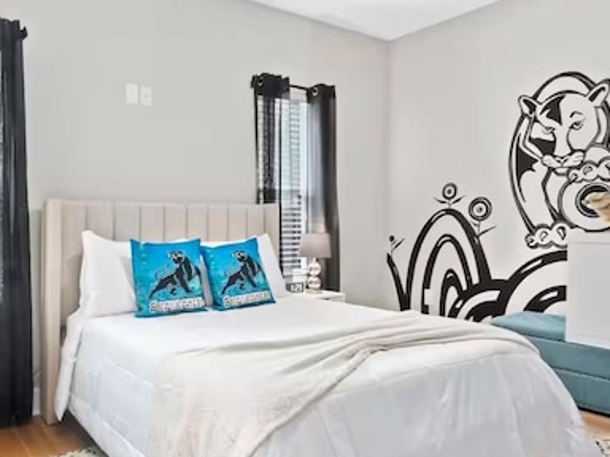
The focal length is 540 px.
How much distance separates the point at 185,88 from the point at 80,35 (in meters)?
0.77

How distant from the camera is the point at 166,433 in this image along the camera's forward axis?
1.79 metres

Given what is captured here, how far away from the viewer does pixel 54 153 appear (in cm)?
316

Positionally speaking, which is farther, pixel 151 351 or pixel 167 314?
pixel 167 314

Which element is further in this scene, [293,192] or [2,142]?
[293,192]

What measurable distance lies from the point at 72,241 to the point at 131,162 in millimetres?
707

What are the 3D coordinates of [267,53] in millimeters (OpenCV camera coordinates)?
(-308, -1397, 4293)

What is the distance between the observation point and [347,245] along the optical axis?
16.0 ft

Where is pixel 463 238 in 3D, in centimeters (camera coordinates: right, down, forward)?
(130, 9, 460)

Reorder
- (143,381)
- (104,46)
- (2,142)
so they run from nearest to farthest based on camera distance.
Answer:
(143,381), (2,142), (104,46)

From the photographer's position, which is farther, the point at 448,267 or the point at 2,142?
the point at 448,267

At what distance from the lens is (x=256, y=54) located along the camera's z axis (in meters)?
4.22

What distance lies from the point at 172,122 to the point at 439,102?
7.79ft

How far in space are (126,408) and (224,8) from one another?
3062 mm

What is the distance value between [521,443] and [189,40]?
3235mm

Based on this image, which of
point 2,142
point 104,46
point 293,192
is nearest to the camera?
point 2,142

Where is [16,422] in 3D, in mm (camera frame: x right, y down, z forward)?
(-1625, 1097, 2857)

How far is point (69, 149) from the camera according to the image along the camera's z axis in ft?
10.6

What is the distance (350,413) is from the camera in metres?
1.63

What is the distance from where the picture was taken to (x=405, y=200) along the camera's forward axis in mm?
5046

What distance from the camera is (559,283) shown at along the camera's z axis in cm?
397

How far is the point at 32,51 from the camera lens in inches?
121

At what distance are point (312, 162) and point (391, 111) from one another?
1.16 metres
